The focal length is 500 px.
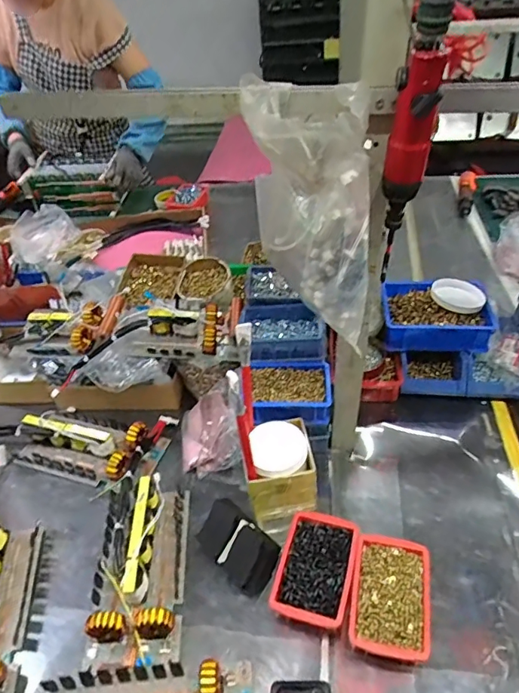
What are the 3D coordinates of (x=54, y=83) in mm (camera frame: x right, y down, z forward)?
(-643, -826, 1562)

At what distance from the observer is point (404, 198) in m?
0.52

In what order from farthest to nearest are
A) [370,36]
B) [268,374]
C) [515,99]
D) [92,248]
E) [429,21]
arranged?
[92,248]
[268,374]
[515,99]
[370,36]
[429,21]

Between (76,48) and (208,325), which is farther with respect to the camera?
(76,48)

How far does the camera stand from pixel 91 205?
1.64 meters

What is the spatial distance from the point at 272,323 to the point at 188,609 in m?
0.48

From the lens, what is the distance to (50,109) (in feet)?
1.68

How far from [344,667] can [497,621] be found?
0.707ft

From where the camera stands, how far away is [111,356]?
91.5cm

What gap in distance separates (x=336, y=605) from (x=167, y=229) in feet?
3.85

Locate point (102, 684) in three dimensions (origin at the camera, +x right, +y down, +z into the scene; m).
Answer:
(-0.201, 0.431, 0.635)

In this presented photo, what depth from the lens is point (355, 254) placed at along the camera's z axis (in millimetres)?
483

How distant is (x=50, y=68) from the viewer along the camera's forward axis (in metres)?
1.53

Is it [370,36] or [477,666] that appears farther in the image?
[477,666]

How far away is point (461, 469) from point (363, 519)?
0.19m

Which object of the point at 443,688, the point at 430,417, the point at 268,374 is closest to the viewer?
the point at 443,688

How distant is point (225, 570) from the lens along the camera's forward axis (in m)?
0.73

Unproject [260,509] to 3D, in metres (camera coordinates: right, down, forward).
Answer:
(0.002, 0.257, 0.784)

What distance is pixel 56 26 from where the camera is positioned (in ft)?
4.77

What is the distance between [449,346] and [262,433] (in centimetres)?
41.9

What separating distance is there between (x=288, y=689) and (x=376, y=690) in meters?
0.11

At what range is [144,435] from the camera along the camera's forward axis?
3.037 feet

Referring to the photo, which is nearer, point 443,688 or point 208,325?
point 443,688
